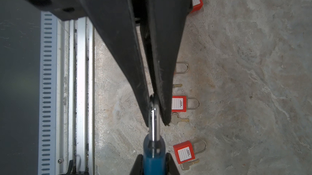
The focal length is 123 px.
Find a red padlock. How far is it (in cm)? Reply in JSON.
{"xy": [179, 104], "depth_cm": 31.7}
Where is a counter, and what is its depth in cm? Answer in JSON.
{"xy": [248, 86], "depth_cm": 35.2}
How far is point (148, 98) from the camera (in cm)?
7.0
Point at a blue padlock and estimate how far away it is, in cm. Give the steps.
Location: (154, 163)
Edges: (143, 142), (164, 142)
Span in pixels = 164 − 143 = 21 px
Physical span ≈ 1.2 cm
Distance = focal length × physical span ÷ span in pixels = 123 × 1.2 ÷ 21 = 7.0 cm
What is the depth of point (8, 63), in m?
0.308
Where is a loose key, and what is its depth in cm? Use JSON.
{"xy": [176, 121], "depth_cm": 33.3}
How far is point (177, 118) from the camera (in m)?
0.334
